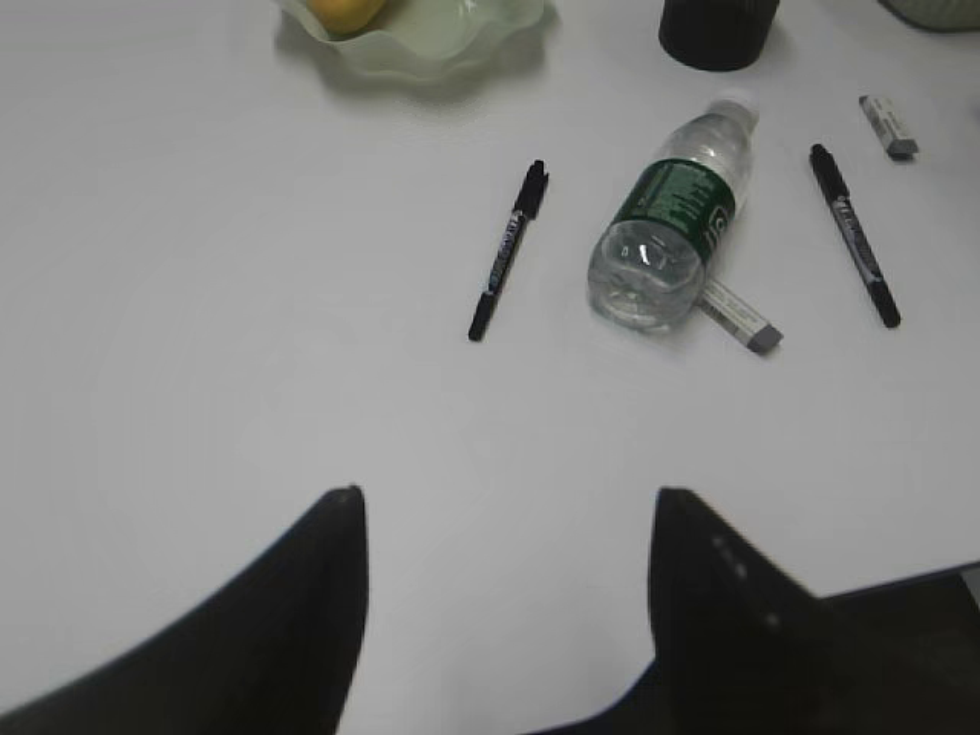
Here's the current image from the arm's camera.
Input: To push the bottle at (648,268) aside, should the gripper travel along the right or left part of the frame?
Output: right
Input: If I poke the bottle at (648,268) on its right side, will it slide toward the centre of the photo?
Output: yes
